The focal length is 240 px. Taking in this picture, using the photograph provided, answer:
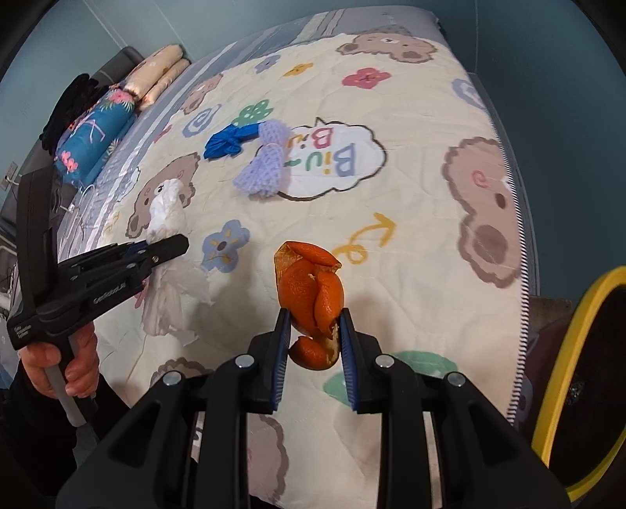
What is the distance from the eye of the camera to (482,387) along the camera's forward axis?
13.4 centimetres

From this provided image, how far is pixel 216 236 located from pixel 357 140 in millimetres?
225

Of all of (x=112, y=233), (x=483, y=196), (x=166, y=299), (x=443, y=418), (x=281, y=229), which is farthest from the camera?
(x=112, y=233)

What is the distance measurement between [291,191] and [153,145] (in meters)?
0.580

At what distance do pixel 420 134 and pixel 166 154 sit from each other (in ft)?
1.863

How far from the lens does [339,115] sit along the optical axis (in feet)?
1.034

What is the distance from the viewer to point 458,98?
26.0cm

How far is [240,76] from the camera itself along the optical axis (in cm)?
51.3

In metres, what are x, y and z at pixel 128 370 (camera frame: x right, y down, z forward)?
(-0.290, 0.183, 0.256)

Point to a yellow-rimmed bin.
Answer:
[563, 376]

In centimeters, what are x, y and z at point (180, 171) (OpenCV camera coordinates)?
(-27.8, -17.0, 42.1)

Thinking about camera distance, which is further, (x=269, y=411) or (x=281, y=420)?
(x=281, y=420)

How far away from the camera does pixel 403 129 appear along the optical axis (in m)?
0.264

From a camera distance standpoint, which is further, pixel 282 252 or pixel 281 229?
pixel 281 229

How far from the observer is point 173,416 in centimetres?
4.8

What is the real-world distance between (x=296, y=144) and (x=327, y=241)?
0.549 ft

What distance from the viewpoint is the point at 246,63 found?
1.786 ft

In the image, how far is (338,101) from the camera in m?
0.330
